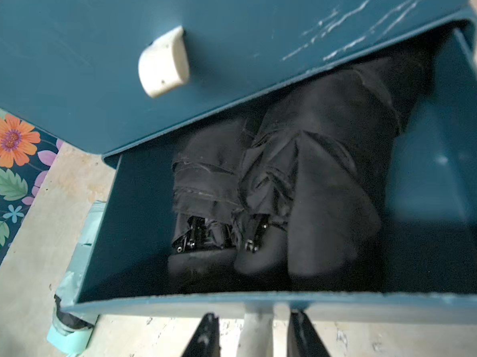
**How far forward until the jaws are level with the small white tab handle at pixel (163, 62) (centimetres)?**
2.3

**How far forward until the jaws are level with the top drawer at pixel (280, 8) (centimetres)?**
3.2

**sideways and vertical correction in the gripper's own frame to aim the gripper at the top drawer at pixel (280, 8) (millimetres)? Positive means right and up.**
[10, 93]

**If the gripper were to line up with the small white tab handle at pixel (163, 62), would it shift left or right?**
left

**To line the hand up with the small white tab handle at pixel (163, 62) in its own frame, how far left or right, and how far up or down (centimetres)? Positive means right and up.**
[-2.5, 8.0]

